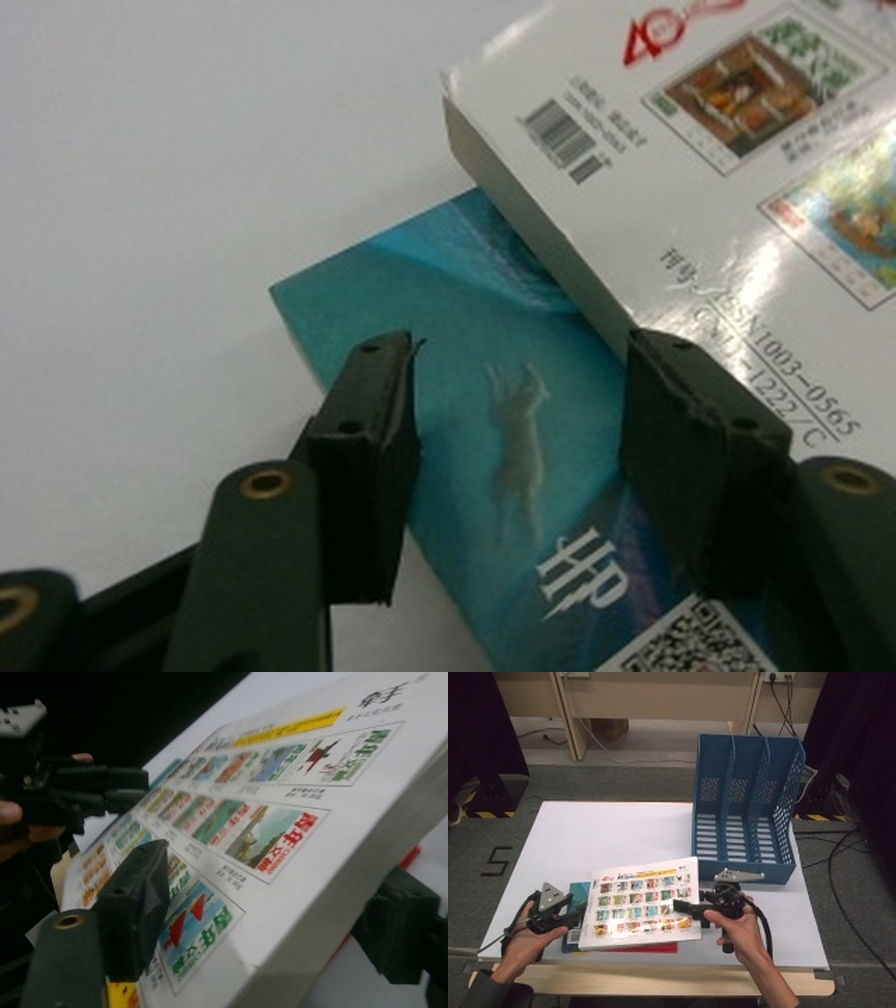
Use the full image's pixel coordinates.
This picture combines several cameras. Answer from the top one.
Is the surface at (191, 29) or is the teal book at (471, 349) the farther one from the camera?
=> The surface at (191, 29) is further.
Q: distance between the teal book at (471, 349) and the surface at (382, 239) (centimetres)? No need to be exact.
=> About 4 cm, straight-line.
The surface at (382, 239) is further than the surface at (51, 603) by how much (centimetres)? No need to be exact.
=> Around 9 cm, I think.
